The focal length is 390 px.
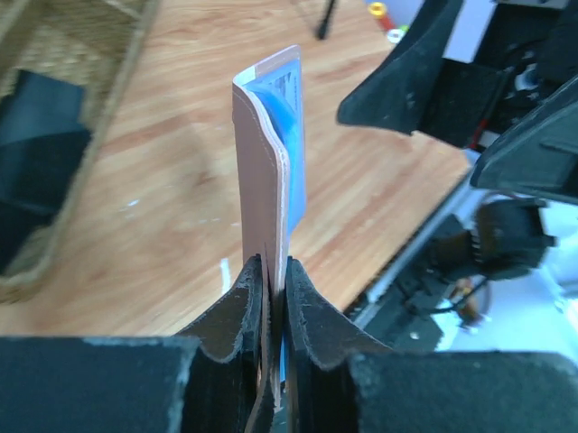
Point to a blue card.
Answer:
(295, 135)

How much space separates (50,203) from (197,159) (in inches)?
5.71

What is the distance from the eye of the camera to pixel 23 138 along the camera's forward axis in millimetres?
300

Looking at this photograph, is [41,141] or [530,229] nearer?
[41,141]

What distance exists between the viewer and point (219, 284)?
0.363 metres

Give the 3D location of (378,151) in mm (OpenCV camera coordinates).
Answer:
(132, -96, 580)

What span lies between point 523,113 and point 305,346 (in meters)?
0.226

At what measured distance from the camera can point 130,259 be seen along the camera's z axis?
1.066 ft

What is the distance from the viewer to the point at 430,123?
0.869 ft

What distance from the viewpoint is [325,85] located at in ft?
1.842

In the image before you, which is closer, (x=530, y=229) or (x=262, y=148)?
(x=262, y=148)

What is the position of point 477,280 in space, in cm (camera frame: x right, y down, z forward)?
(28.1, 9.5, 58.8)

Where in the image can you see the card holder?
[261, 180]

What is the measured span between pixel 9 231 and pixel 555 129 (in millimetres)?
336

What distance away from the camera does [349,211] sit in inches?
19.68

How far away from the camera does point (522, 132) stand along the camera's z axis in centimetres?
16.1

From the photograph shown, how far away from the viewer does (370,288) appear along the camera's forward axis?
1.568 ft

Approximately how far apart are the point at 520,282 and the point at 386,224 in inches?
12.90

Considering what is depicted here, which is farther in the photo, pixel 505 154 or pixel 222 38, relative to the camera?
pixel 222 38
